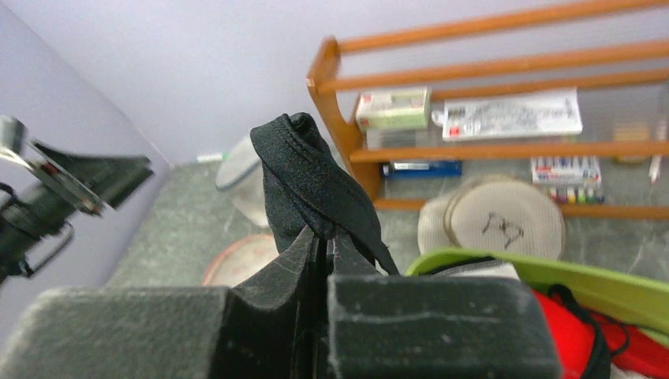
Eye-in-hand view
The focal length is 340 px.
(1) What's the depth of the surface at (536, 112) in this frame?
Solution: Around 467 millimetres.
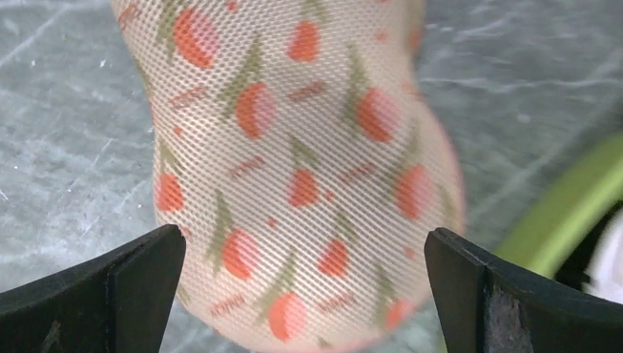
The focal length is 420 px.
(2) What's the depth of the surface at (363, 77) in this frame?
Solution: Around 216 millimetres.
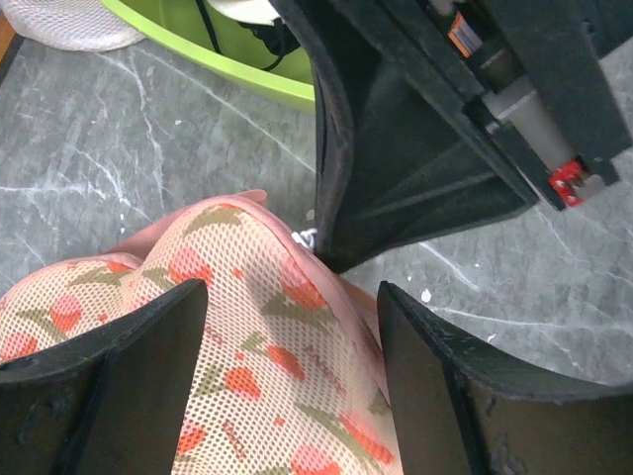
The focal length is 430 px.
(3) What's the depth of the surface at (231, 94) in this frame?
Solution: Around 327 millimetres.
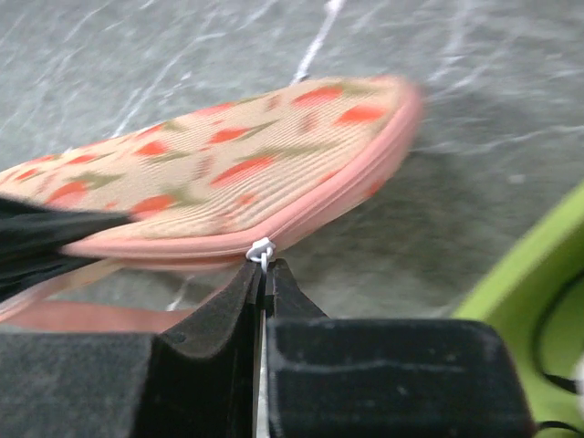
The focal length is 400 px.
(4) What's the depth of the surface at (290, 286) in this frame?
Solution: Around 108 millimetres.
